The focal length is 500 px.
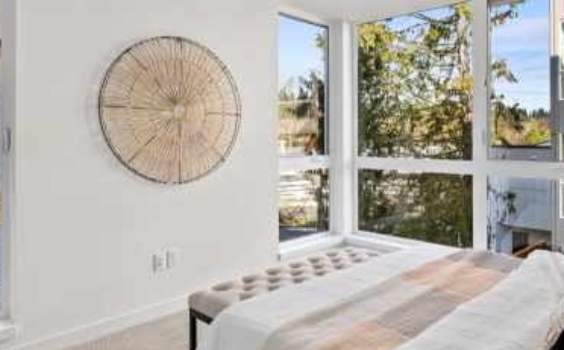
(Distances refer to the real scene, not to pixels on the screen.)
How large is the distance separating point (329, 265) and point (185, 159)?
1.43m

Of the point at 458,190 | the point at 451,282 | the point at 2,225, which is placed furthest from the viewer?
the point at 458,190

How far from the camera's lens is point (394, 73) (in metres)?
4.70

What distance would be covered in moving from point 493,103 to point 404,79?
0.96m

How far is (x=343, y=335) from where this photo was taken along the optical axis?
5.23 ft

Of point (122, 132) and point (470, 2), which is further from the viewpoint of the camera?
point (470, 2)

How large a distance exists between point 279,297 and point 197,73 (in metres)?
2.12

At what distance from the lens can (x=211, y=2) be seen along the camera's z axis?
3.78 m

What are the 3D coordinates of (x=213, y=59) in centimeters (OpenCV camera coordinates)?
(-48, -83, 376)

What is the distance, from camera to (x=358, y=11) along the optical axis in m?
4.58

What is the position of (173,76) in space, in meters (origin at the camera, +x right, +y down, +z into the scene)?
(-0.71, -0.66, 3.51)

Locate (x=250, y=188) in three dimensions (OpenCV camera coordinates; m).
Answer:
(-0.24, 0.11, 4.09)

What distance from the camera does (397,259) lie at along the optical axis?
2460 mm

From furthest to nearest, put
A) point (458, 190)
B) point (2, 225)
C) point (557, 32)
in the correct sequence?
point (458, 190)
point (557, 32)
point (2, 225)

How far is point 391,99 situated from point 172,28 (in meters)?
2.15

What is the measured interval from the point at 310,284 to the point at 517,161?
2430 mm

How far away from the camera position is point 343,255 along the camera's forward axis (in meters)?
2.85

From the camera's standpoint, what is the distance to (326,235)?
5066mm

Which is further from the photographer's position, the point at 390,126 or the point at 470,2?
the point at 390,126

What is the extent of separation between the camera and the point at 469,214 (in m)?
4.14

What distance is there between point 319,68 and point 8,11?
2730mm

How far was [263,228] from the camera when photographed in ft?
13.8

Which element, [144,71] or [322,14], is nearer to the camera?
[144,71]
